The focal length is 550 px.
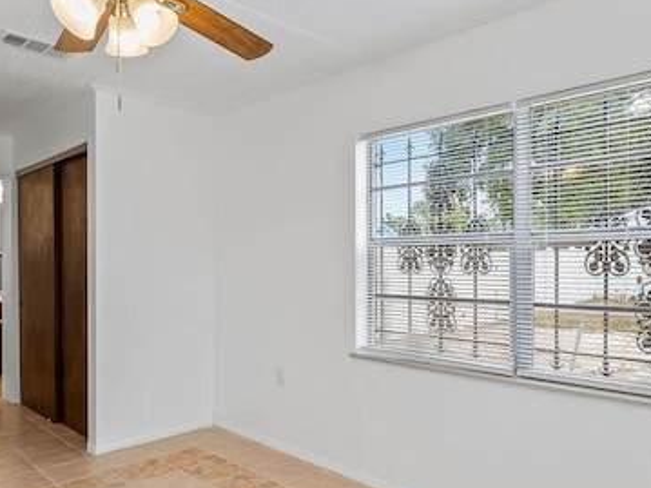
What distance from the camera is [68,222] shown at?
3967 millimetres

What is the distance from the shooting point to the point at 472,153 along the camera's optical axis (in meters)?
2.75

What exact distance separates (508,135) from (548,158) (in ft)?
0.76

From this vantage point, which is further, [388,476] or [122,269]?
[122,269]

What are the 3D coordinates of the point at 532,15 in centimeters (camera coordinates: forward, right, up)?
(248, 92, 102)

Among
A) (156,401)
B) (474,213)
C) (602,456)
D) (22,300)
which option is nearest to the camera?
(602,456)

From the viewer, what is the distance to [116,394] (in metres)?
3.61

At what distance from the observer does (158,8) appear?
160 centimetres

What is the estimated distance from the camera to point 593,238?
7.60ft

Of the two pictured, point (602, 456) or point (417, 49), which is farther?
point (417, 49)

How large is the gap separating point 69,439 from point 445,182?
308 cm

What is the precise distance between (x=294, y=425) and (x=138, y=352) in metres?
1.19

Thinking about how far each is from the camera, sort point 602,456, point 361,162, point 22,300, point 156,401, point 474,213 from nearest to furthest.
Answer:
1. point 602,456
2. point 474,213
3. point 361,162
4. point 156,401
5. point 22,300

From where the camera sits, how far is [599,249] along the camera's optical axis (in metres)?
2.31

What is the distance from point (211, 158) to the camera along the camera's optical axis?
4.22m

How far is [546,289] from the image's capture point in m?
2.48

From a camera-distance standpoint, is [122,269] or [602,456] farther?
[122,269]

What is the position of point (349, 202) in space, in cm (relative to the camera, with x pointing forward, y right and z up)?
(326, 14, 25)

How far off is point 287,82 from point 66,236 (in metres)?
2.00

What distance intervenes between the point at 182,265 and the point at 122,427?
3.88 feet

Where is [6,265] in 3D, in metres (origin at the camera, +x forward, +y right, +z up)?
(4.73, -2.81, -0.20)

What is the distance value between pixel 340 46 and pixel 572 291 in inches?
65.9

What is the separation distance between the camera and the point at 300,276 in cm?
353
